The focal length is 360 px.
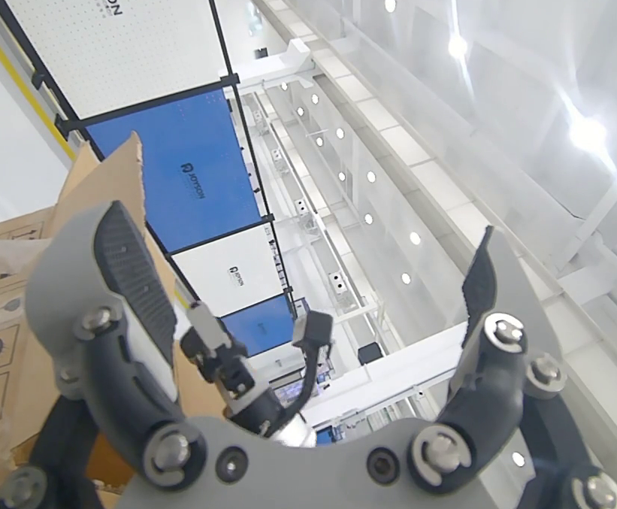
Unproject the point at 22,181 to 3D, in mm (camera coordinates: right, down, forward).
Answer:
(-1399, -349, 1675)

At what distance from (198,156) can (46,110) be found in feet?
3.396

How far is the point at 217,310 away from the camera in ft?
15.289

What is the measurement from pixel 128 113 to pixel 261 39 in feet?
21.419

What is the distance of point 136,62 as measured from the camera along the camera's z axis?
2.103 meters

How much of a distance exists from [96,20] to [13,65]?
527mm

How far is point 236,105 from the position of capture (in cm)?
260.2

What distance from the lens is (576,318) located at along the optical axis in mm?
4715

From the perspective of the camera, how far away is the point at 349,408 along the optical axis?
5197 millimetres

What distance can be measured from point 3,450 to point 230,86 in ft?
8.546

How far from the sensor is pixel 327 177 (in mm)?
7797

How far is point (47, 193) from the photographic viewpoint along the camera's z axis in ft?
6.154

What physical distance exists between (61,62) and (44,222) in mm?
2320

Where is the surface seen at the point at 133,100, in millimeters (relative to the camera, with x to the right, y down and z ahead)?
(-1178, -1029, 2278)

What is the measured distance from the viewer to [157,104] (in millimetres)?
2358

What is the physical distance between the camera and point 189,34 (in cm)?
207.4

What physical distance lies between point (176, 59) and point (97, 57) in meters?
0.467

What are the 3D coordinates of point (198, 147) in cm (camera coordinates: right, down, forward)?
(-86.5, -83.5, 273.5)
